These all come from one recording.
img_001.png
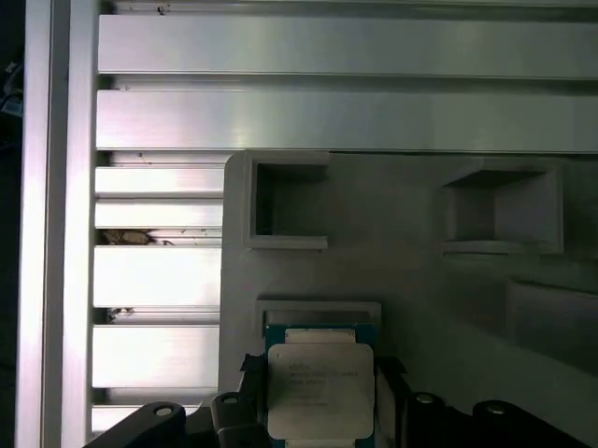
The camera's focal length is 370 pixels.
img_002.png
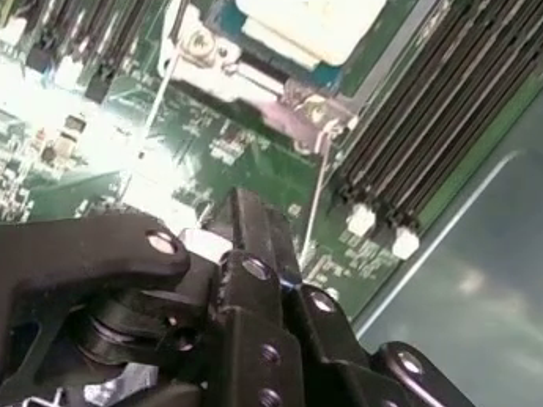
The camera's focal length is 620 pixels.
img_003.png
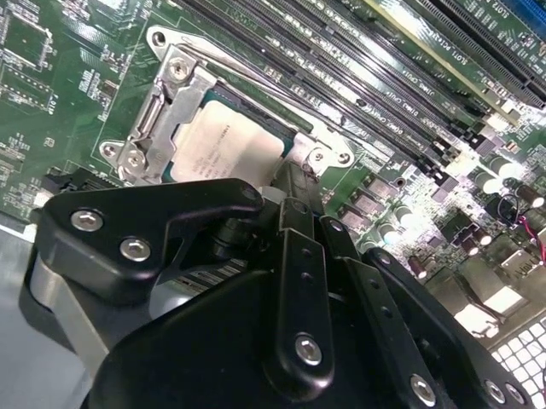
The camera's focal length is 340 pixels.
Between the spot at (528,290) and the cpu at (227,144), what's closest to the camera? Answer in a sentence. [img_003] Looking at the spot at (528,290) and the cpu at (227,144), what sits nearer the lens is the cpu at (227,144).
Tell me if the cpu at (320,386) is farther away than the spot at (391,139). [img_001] no
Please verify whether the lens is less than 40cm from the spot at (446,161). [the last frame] yes
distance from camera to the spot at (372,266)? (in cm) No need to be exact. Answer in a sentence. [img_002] Looking through the camera, the spot at (372,266) is about 26cm away.
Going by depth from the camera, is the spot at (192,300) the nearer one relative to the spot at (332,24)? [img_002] yes
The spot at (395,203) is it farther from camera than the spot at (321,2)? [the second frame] yes
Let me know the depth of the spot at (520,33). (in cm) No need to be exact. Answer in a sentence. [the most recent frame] Along the camera's viewing axis, the spot at (520,33) is 13cm out.
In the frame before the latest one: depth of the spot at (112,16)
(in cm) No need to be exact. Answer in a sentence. Looking through the camera, the spot at (112,16) is about 21cm away.
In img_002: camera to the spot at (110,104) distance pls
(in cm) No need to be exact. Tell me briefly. From the lens, the spot at (110,104) is about 22cm away.
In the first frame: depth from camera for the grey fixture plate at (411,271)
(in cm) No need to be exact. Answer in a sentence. The distance between the lens and the grey fixture plate at (411,271) is 18cm.
